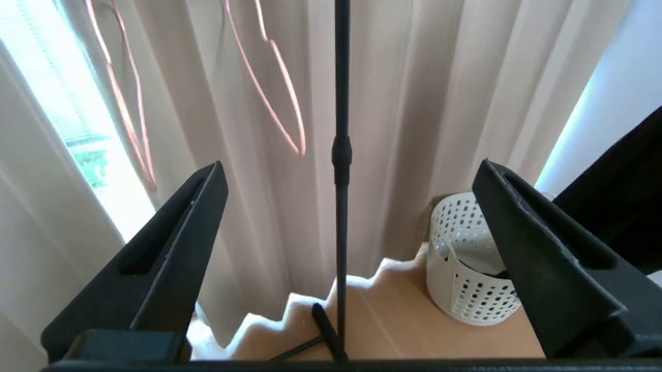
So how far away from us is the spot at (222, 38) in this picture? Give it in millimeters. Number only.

567

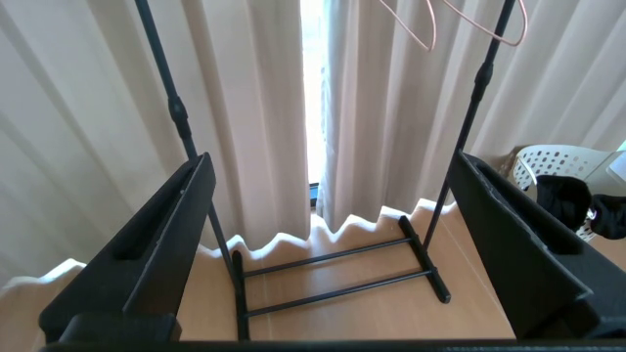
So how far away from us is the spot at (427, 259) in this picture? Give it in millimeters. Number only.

1290

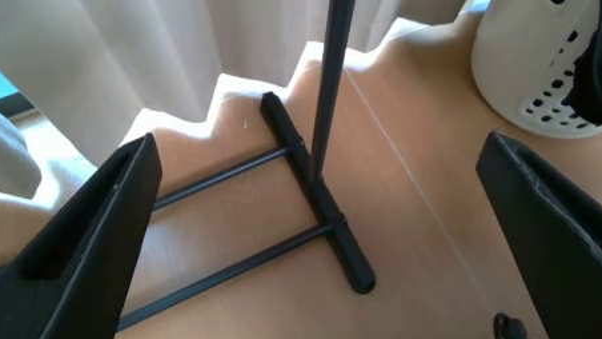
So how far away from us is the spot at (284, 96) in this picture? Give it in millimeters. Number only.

868

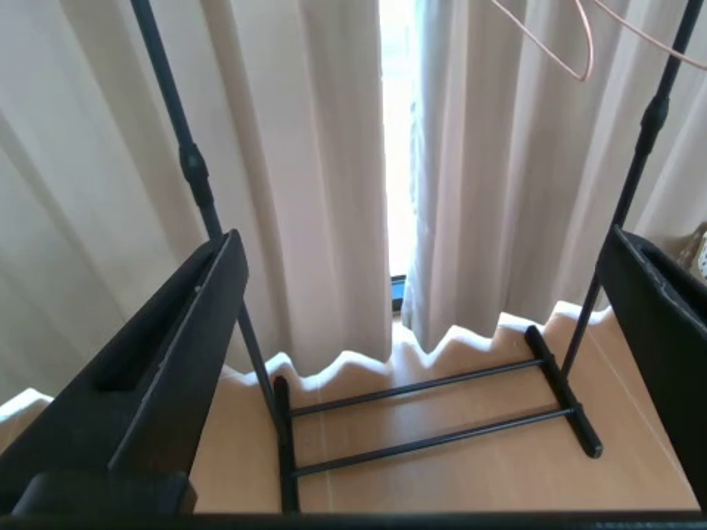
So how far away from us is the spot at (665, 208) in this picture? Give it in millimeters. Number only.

1216

